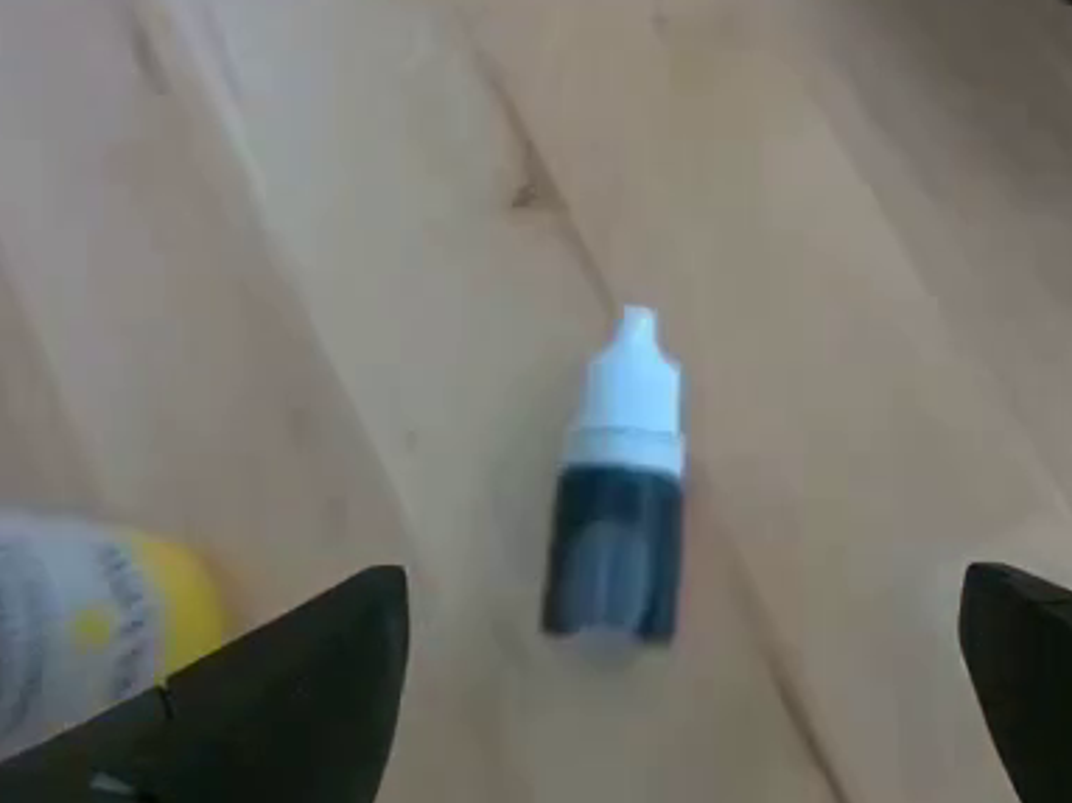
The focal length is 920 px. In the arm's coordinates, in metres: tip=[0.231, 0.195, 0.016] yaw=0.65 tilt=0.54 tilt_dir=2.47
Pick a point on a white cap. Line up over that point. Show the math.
White cap: pixel (628, 423)
Where the gripper would land: (717, 610)
Gap right in the picture ≈ -0.011 m
Gap up in the picture ≈ 0.025 m
Picture right, in the arm's axes = (cos(yaw), sin(yaw)) = (cos(0.65), sin(0.65)) = (0.796, 0.605)
Picture up, in the arm's axes = (-sin(yaw), cos(yaw)) = (-0.605, 0.796)
Move = gap right × picture right + gap up × picture up = -0.011 × (0.796, 0.605) + 0.025 × (-0.605, 0.796) = (-0.024, 0.013) m
Goal = tip + move = (0.231, 0.195) + (-0.024, 0.013) = (0.207, 0.208) m
Length of the move = √((-0.024)² + 0.013²) = 0.027 m
Lined up to begin with (within 0.02 m)? 0.027 ≥ 0.02, so no
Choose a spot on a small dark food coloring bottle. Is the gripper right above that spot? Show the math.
Small dark food coloring bottle: pixel (614, 533)
Where the gripper would land: (717, 610)
Gap right in the picture ≈ -0.013 m
Gap up in the picture ≈ 0.010 m
Picture right, in the arm's axes = (cos(yaw), sin(yaw)) = (cos(0.65), sin(0.65)) = (0.796, 0.605)
Picture up, in the arm's axes = (-sin(yaw), cos(yaw)) = (-0.605, 0.796)
Move = gap right × picture right + gap up × picture up = -0.013 × (0.796, 0.605) + 0.010 × (-0.605, 0.796) = (-0.016, 0.000) m
Goal = tip + move = (0.231, 0.195) + (-0.016, 0.000) = (0.215, 0.195) m
Length of the move = √((-0.016)² + 0.000²) = 0.016 m
Lined up (within 0.02 m)? 0.016 < 0.02, so yes
